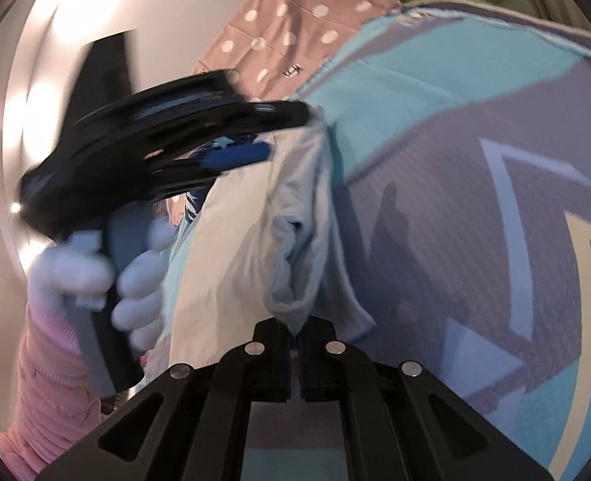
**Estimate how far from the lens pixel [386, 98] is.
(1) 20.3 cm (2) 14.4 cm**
1

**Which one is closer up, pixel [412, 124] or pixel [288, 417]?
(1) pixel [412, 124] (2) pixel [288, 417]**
2

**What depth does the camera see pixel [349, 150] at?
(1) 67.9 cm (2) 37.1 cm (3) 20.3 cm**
3

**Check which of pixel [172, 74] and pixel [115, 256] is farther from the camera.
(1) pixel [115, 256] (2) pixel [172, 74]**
2

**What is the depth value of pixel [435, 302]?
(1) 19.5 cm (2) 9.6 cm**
2

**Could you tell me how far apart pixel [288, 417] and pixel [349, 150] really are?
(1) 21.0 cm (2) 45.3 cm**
1

